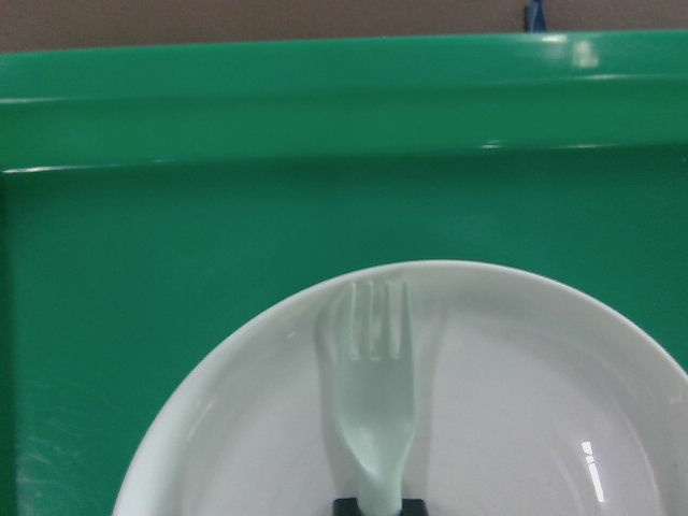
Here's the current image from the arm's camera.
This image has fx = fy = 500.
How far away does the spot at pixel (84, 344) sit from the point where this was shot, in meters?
0.159
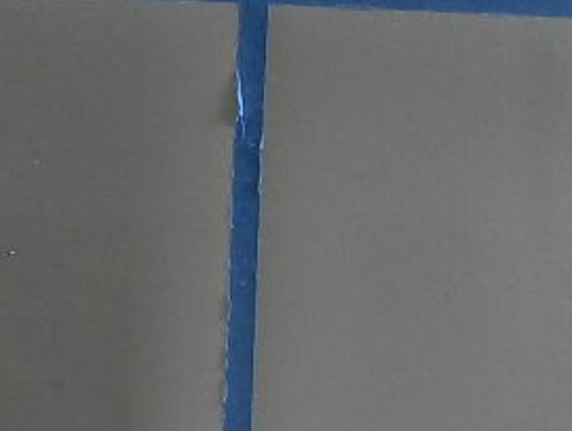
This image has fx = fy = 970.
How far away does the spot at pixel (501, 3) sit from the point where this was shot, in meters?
0.322
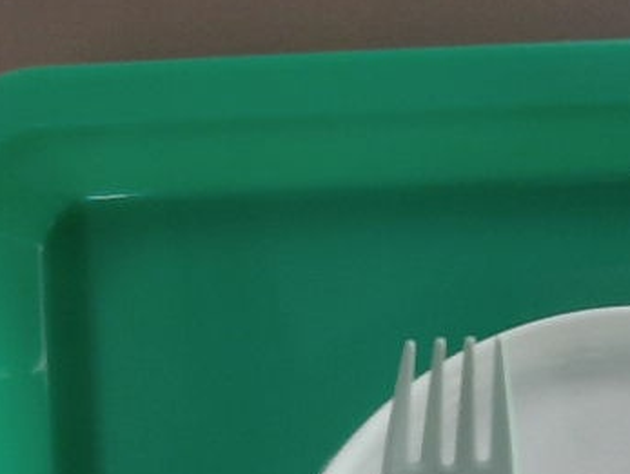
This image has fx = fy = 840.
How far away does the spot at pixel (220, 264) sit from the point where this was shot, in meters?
0.218
